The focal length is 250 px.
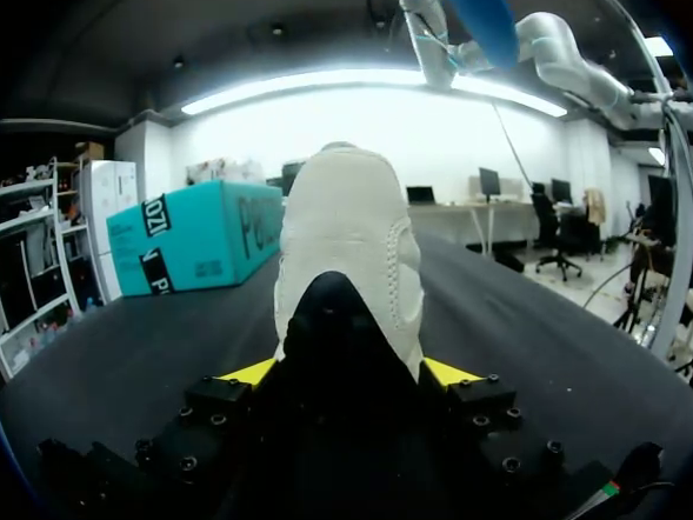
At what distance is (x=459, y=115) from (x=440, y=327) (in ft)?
12.34

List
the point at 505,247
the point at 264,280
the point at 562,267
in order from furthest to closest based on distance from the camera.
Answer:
1. the point at 505,247
2. the point at 562,267
3. the point at 264,280

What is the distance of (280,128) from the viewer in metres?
2.90

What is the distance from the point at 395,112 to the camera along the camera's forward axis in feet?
9.43

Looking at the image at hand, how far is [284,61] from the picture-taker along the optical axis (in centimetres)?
224.7

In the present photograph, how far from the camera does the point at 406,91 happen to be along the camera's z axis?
2807 millimetres

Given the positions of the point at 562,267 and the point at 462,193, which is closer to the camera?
the point at 562,267

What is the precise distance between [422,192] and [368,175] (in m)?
3.00

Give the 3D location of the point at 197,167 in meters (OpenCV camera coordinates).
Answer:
(-2.176, -1.368, 2.978)

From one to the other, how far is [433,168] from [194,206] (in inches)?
128.29

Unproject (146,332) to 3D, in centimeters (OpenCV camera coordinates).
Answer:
(-22.8, 7.9, 20.6)

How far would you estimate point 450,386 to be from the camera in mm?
71

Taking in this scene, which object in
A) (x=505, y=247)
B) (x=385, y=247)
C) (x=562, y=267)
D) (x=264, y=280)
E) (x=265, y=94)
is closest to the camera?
(x=385, y=247)

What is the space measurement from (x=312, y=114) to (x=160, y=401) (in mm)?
3436

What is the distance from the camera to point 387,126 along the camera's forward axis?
2914 mm

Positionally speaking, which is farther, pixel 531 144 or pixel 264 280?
pixel 531 144

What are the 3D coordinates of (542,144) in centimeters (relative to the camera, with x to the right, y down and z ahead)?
(331.0, -202.9, 289.3)

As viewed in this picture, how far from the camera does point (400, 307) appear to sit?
0.09m

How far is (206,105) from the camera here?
2.45 m

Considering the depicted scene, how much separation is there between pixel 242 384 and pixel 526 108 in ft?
15.96

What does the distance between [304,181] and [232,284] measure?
28.9cm

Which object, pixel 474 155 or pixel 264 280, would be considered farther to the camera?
pixel 474 155

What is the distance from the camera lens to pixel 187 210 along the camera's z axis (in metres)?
0.31
